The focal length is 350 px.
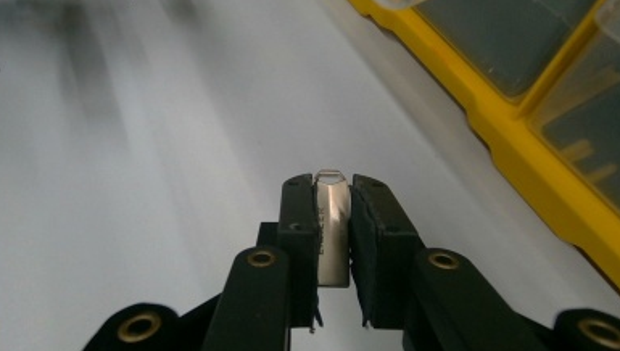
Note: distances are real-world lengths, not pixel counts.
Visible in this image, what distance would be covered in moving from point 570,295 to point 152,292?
20.7 centimetres

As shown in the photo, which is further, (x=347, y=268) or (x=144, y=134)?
(x=144, y=134)

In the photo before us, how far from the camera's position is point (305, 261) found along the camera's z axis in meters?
0.076

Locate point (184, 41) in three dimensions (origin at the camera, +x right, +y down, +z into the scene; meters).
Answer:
(-0.096, -0.103, 0.264)

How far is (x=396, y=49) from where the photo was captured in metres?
0.244

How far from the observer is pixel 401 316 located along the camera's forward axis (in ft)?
0.248

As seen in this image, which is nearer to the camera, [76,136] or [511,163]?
[511,163]

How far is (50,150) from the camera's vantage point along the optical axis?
0.744 ft

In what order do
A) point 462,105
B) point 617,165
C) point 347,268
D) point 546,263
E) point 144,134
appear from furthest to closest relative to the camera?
point 144,134, point 462,105, point 546,263, point 617,165, point 347,268

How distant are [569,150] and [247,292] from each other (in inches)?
6.72

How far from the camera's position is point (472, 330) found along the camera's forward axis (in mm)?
52

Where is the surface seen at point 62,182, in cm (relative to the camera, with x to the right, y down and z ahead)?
(-15.8, 0.5, 21.5)

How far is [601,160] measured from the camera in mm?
155

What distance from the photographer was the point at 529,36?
0.161 meters

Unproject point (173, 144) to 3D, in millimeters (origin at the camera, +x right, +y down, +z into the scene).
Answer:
(-88, -20, 222)

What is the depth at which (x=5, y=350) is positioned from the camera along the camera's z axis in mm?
173

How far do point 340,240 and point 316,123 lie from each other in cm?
13.8

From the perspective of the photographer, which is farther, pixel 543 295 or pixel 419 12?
pixel 419 12

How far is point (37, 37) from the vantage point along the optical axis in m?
0.278

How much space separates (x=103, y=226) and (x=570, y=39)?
24.5cm

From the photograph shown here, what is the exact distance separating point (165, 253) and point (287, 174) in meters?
0.082

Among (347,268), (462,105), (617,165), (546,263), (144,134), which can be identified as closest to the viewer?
(347,268)

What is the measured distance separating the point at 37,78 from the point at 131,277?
186mm
